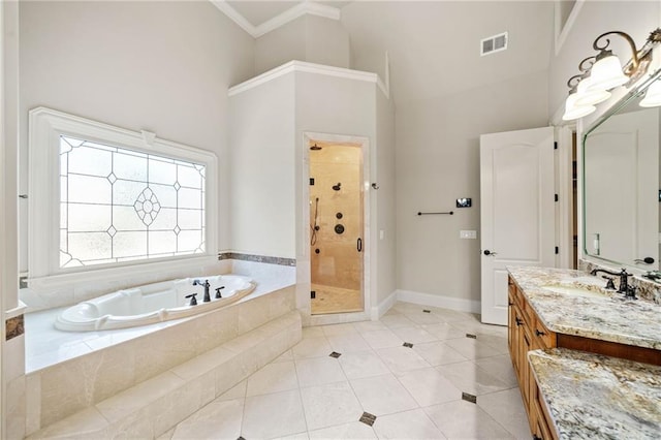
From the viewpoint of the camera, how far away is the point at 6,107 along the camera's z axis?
43.9 inches

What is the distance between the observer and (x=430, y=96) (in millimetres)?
3629

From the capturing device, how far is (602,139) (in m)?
1.91

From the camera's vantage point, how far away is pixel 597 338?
1032 mm

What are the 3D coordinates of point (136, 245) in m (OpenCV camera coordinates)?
(-1.91, 0.25, 2.54)

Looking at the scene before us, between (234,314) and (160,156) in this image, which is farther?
(160,156)

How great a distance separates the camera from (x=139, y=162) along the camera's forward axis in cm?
254

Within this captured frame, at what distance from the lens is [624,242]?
5.47 ft

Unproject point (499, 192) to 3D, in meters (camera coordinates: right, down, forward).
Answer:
(1.97, -0.32, 3.00)

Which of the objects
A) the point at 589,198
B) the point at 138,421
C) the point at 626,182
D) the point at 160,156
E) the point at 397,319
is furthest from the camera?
the point at 397,319

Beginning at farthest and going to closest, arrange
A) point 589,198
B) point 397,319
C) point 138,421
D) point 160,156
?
1. point 397,319
2. point 160,156
3. point 589,198
4. point 138,421

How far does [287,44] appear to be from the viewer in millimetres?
3408

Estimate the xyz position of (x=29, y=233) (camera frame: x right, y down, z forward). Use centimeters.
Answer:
(-219, 10, 187)

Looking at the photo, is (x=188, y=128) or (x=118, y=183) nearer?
(x=118, y=183)

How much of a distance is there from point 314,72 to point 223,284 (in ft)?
8.53

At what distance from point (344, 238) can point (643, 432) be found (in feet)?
13.0

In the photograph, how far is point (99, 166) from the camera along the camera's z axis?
2.27 m

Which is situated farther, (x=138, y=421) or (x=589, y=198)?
(x=589, y=198)

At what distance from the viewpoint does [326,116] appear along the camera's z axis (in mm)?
2963

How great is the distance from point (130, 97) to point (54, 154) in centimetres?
82

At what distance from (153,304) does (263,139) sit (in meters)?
2.05

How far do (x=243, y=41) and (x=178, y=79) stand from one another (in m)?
1.25

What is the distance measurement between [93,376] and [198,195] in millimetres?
2049
